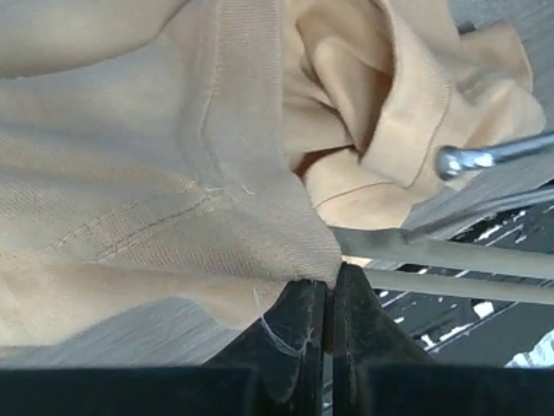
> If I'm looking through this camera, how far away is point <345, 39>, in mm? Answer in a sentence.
In camera coordinates, point <345, 39> has a depth of 220 mm.
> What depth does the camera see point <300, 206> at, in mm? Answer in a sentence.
From where the picture was taken, point <300, 206> is about 150 mm away.
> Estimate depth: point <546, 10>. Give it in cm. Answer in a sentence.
The range from the camera to point <546, 10> is 34.6 cm.
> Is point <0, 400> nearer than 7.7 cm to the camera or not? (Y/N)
Y
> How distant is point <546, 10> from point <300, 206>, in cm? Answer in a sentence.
distance from point <300, 206> to point <546, 10> is roughly 28.6 cm
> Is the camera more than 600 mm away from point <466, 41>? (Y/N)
N
